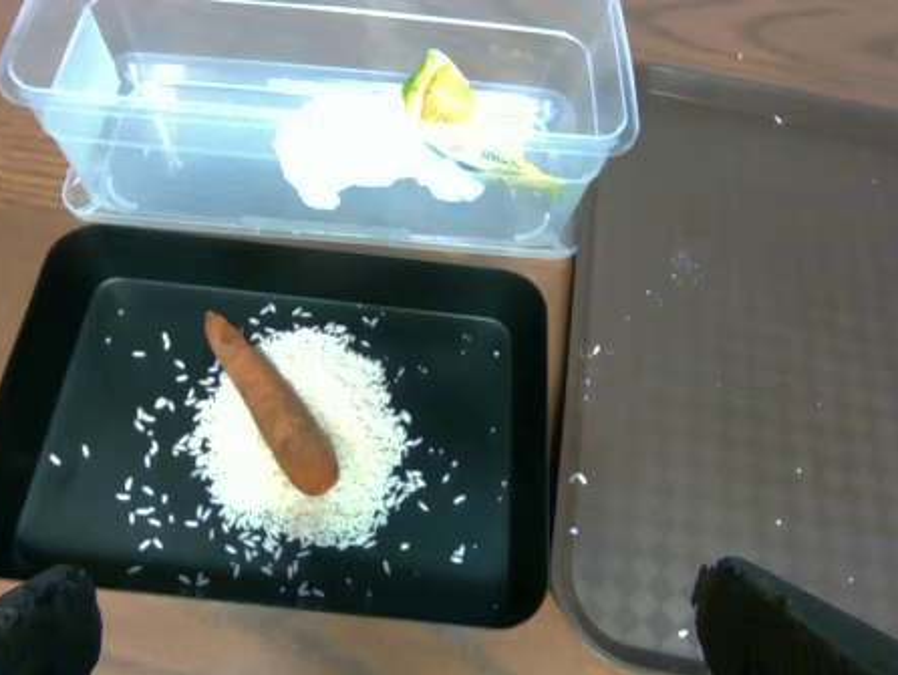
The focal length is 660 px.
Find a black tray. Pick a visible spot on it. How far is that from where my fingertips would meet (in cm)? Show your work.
Where the fingertips would meet: pixel (386, 595), depth ~ 9.5 cm
Black tray: pixel (37, 516), depth ~ 32.8 cm
Forward = object depth - fingertip depth = 32.8 - 9.5 = 23.3 cm
Right of the fingertips ~ -17.9 cm
Down from the fingertips ~ 4.4 cm
Straight-line distance = sqrt(forward**2 + right**2 + down**2) = sqrt(23.3**2 + (-17.9)**2 + 4.4**2) = 29.7 cm
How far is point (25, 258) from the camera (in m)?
0.399
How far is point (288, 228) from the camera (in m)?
0.409
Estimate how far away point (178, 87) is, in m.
0.460
